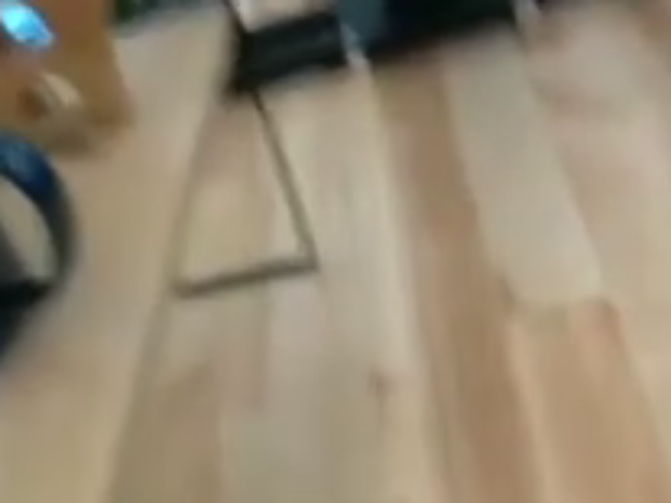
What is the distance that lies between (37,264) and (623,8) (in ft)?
1.56

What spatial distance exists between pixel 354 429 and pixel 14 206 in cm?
17.4

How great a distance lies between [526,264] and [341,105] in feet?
0.74

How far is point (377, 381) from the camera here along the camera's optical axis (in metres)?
0.47

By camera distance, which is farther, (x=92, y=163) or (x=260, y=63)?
(x=260, y=63)

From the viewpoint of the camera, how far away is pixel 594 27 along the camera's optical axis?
691 mm

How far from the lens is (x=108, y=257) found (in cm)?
33.0

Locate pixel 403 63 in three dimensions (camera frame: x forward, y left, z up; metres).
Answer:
(0.726, -0.040, 0.120)

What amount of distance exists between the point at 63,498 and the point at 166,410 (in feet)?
0.83

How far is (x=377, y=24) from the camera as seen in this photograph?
724mm

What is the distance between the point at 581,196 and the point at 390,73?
0.684 ft

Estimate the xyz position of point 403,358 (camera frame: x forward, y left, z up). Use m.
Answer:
(0.483, -0.029, -0.049)

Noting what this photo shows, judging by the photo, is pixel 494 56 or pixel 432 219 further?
pixel 494 56

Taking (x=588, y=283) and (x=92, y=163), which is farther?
(x=588, y=283)

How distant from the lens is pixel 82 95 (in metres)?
0.40

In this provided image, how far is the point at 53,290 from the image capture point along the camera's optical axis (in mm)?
315

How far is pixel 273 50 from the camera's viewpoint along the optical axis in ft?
2.47

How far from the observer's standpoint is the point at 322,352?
0.50 m

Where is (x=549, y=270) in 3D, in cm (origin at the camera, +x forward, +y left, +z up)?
(50.8, -9.5, -1.1)

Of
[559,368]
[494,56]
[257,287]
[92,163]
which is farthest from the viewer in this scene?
[494,56]

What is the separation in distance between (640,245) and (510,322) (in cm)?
7.1

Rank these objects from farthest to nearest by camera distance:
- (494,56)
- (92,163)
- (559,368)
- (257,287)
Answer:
(494,56)
(257,287)
(559,368)
(92,163)

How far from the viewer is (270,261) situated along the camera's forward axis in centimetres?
57.5
